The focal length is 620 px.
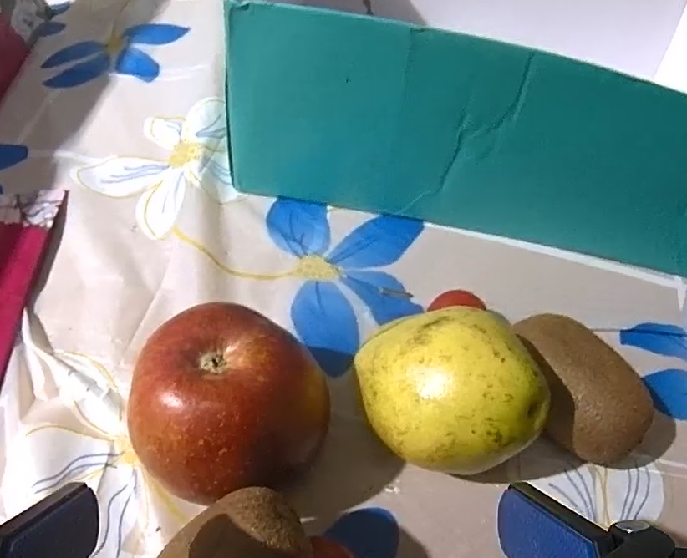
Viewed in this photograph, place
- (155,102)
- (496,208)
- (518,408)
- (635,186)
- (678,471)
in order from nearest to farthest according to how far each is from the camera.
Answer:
(518,408)
(678,471)
(635,186)
(496,208)
(155,102)

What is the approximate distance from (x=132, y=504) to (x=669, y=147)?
0.273m

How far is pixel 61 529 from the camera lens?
4.20 inches

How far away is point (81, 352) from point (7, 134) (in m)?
0.180

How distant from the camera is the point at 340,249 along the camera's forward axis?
0.303 meters

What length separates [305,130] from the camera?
0.932 feet

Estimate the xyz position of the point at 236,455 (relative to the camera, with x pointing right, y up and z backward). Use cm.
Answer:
(-3.2, -5.3, -18.3)

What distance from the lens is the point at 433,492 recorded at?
229 millimetres

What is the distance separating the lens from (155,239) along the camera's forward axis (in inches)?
11.56

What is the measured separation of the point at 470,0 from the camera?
42.0 centimetres

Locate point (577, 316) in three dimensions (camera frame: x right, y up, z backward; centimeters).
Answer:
(11.4, -1.6, -29.1)

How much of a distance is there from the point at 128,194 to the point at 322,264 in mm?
111

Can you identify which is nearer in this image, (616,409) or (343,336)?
(616,409)

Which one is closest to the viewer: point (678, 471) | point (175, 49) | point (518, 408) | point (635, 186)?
point (518, 408)

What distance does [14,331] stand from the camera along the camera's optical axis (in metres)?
0.251

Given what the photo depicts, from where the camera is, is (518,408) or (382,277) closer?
(518,408)

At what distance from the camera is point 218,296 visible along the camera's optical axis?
0.273 m

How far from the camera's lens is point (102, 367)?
0.808 ft

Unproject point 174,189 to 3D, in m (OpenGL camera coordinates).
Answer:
(-0.087, 0.047, -0.314)

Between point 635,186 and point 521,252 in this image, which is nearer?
point 635,186

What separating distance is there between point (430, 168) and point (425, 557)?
0.566ft

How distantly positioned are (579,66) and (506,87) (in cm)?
3.3

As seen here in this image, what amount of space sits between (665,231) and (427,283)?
0.131 m
